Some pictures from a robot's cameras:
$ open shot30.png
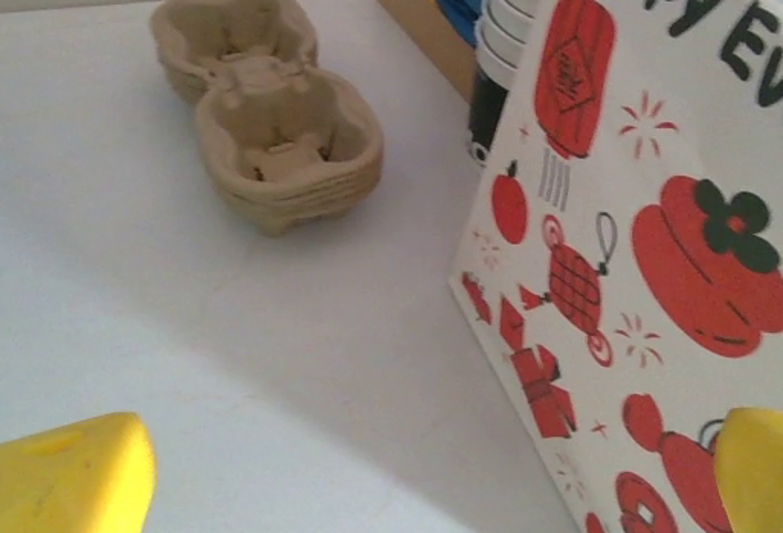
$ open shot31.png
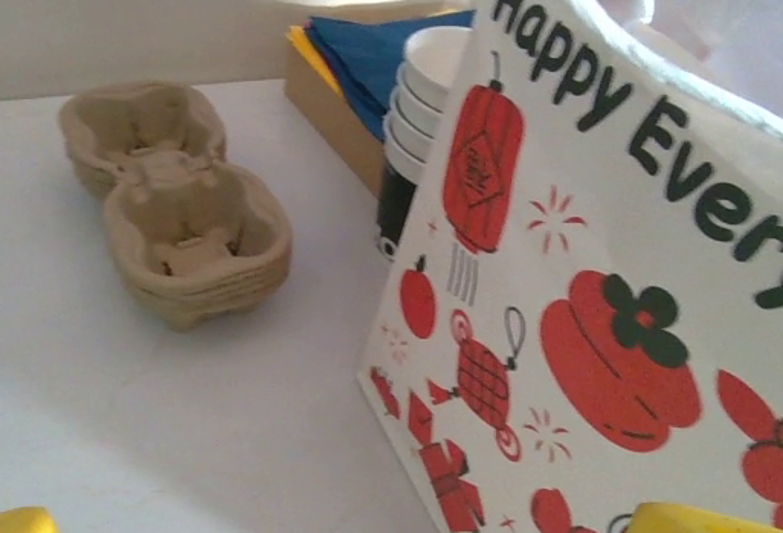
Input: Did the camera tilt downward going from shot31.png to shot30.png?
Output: yes
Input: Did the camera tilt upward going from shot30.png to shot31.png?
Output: yes
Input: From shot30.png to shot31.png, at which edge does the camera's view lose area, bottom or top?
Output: bottom
